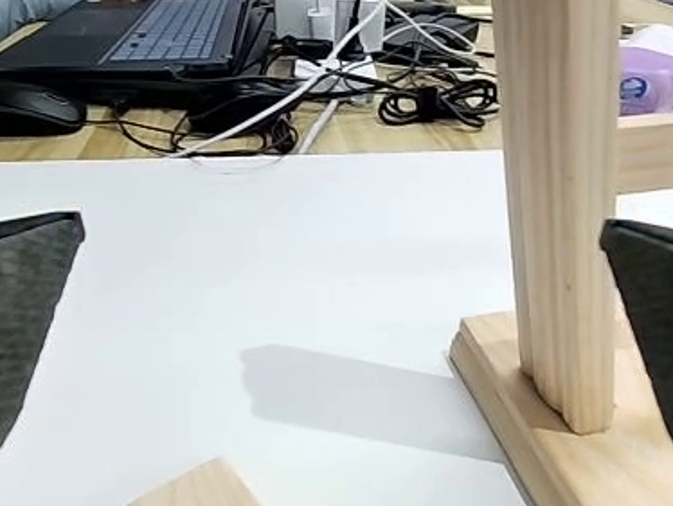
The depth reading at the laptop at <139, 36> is 0.667 metres.
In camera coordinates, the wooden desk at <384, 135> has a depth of 0.532 metres.
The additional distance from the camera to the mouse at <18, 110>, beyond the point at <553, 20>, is 0.347 metres.
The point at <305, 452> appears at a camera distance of 0.244 metres.
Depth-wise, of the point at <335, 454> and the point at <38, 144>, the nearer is the point at <335, 454>.
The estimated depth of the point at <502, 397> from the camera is 0.244 metres.
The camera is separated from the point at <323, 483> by 0.233 metres.
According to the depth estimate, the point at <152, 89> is 0.557 metres from the camera.
